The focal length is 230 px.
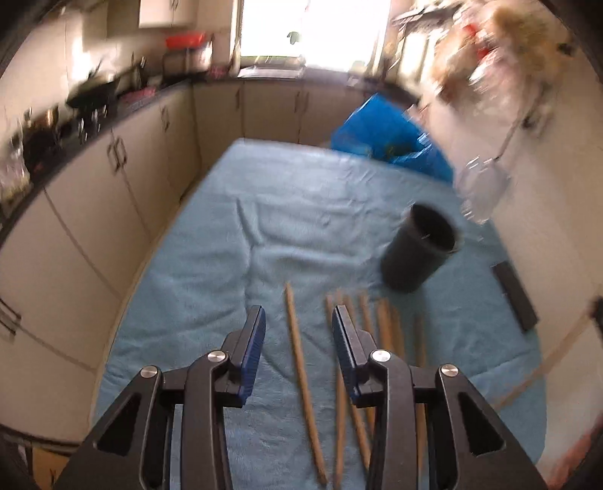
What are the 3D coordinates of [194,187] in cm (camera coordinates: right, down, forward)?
(-77.6, -47.6, 153.9)

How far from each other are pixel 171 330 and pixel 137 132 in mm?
1044

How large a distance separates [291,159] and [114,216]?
844 millimetres

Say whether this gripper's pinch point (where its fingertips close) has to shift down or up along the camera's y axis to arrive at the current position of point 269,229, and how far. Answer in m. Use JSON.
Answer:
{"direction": "up", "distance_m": 0.069}

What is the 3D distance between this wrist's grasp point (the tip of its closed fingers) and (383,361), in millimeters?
67

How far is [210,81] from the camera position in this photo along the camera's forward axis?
1.08 meters

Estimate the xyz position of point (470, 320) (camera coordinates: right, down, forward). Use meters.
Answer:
(0.262, 0.105, 0.274)

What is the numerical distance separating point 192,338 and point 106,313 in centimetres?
94.6

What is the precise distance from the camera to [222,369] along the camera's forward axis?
0.08 m

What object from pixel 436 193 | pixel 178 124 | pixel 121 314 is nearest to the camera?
pixel 436 193

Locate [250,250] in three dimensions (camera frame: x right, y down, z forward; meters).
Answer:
(-0.068, -0.002, 0.313)

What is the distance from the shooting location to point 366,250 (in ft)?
1.11

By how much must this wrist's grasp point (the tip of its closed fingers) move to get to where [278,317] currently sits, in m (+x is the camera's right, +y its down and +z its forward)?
(-0.024, 0.039, 0.126)

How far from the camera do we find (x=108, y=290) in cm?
77.1

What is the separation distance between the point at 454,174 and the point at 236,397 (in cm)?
90.1

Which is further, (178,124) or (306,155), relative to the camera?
(178,124)

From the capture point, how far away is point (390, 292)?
0.968 ft

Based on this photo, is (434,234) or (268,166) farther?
(268,166)

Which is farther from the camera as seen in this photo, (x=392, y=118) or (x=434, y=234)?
(x=392, y=118)

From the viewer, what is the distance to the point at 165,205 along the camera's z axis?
1.21 m

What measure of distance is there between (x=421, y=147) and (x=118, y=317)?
144.5 centimetres

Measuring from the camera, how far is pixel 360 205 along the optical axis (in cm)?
40.6

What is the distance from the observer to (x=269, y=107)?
4.017 feet

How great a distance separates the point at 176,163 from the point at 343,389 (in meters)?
1.48

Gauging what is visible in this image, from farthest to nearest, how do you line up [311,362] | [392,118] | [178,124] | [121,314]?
[178,124] → [121,314] → [392,118] → [311,362]

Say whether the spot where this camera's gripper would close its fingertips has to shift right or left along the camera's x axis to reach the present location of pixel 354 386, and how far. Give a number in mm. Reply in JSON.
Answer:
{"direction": "right", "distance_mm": 18}

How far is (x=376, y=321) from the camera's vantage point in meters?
0.27
